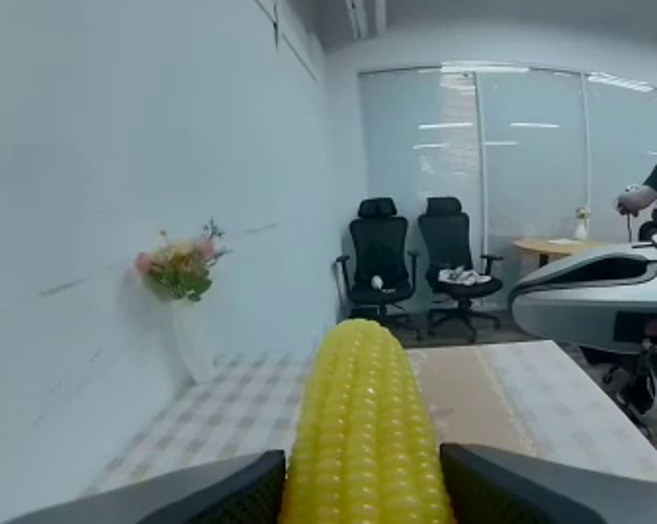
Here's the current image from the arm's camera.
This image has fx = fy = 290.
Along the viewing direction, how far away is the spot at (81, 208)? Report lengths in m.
0.43 metres.
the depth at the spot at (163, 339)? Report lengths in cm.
60 centimetres.
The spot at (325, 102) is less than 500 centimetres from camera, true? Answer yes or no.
Yes.
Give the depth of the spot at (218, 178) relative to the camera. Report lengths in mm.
860 millimetres.
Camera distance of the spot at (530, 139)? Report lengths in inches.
86 inches.
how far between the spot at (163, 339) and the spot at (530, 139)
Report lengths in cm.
290 centimetres.
